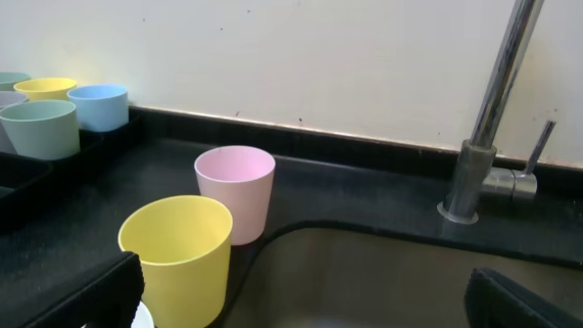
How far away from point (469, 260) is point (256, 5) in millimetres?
417

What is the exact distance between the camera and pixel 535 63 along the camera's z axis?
0.431 meters

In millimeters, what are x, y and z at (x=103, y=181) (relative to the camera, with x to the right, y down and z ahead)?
(-245, 23, 445)

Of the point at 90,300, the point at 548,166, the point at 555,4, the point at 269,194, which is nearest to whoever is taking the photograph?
the point at 90,300

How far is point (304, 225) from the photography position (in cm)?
38.6

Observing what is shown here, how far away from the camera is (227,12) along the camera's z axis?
470mm

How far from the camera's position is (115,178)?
1.483 feet

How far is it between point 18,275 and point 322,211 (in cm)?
30.0

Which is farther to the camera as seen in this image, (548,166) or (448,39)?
(548,166)

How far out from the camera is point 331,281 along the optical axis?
1.108 ft

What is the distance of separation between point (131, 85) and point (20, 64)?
0.202m

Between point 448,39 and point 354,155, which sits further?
point 354,155

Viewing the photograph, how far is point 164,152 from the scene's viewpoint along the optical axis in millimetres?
522

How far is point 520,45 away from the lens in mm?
326

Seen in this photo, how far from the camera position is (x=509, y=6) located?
403 mm

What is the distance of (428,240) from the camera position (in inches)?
14.69

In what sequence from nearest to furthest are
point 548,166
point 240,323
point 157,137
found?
point 240,323 < point 548,166 < point 157,137

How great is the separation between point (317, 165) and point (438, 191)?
0.585 ft

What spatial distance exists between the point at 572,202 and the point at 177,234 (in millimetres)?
523

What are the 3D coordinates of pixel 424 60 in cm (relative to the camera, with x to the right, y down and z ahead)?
(18.1, -14.1, 44.6)

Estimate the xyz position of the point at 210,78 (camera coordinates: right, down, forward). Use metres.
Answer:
(-0.122, -0.131, 0.514)

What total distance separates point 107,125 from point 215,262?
0.355 m

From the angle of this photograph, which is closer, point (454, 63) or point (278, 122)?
point (454, 63)
